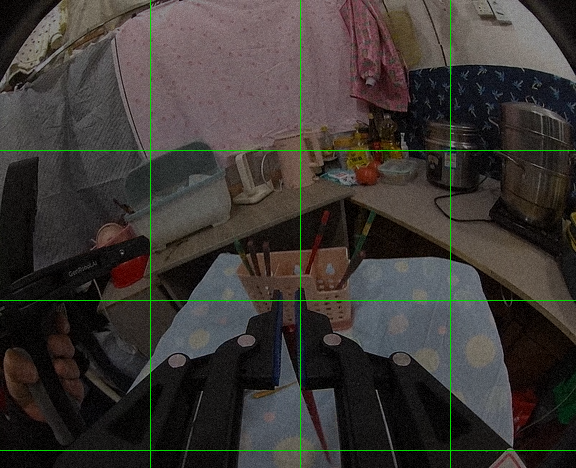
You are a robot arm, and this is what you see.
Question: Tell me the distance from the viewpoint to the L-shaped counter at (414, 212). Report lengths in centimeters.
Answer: Maybe 61.8 cm.

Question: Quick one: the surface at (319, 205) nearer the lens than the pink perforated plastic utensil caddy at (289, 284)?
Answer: No.

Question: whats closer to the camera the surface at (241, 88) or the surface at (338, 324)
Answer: the surface at (338, 324)

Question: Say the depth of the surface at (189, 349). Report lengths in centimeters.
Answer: That's 41.1 cm.

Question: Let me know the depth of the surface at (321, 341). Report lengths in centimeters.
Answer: The depth is 7.8 cm.

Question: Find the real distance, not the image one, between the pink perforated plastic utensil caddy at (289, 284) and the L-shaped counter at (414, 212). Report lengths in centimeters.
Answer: Roughly 50.2 cm.

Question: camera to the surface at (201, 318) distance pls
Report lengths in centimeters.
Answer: The depth is 48.8 cm.

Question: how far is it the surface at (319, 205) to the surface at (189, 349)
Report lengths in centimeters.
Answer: About 60.2 cm.

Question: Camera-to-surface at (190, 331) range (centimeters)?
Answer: 45.6 cm or so.

